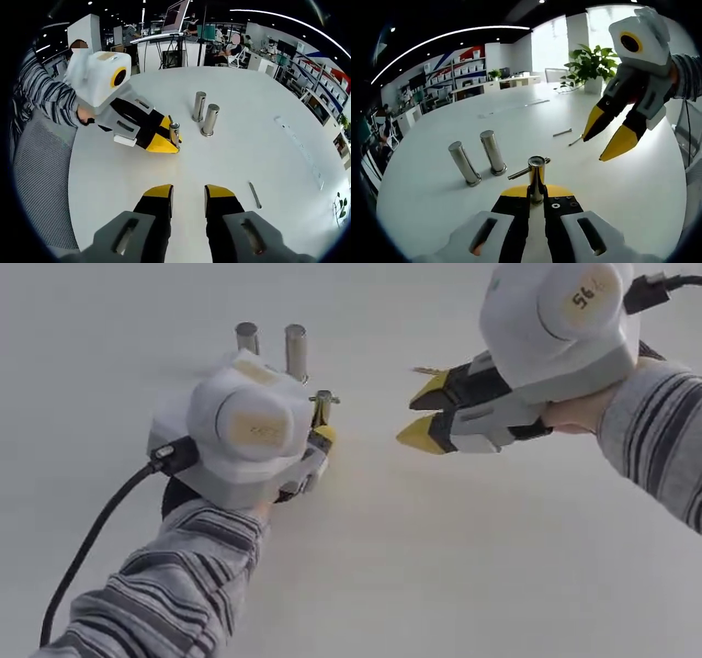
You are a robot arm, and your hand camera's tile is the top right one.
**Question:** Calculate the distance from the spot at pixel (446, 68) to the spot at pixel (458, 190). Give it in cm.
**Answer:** I'd say 545.1 cm.

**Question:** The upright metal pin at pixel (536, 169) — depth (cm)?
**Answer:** I'd estimate 8.9 cm.

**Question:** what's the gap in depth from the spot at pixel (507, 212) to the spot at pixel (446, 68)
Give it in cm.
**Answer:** 313.4 cm more distance.

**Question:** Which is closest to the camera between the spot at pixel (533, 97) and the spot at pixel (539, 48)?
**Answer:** The spot at pixel (533, 97), by the look of it.

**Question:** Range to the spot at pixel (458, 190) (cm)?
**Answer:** Maybe 12.7 cm.

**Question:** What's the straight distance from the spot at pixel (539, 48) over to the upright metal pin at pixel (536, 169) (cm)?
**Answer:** approx 441.6 cm

